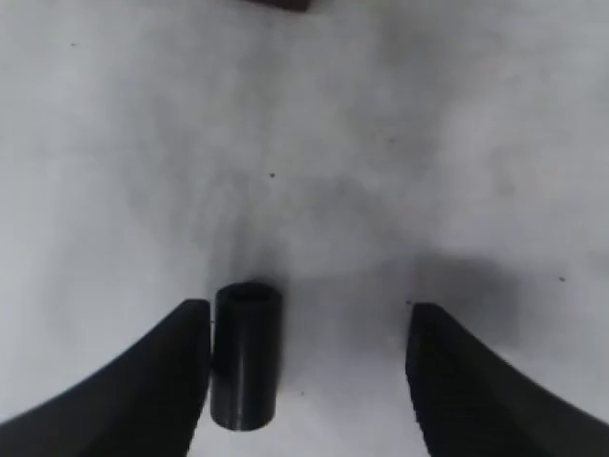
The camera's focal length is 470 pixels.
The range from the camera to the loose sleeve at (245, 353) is 5 in.
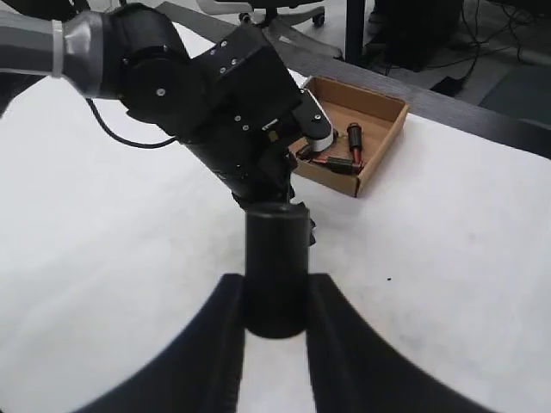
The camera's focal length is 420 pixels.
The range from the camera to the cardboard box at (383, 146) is 21 in.
